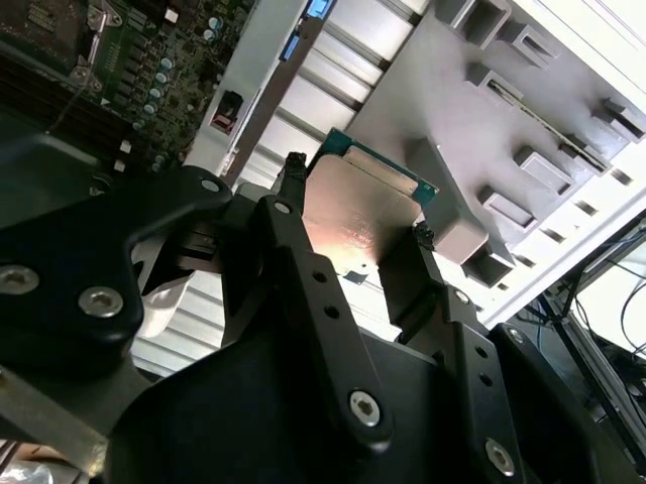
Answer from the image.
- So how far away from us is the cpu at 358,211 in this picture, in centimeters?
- 14.3 cm
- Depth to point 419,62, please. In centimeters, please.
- 31.2 cm
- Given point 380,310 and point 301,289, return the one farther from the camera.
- point 380,310
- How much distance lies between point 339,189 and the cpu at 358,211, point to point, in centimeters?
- 1.1 cm
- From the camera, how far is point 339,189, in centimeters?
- 13.9 cm
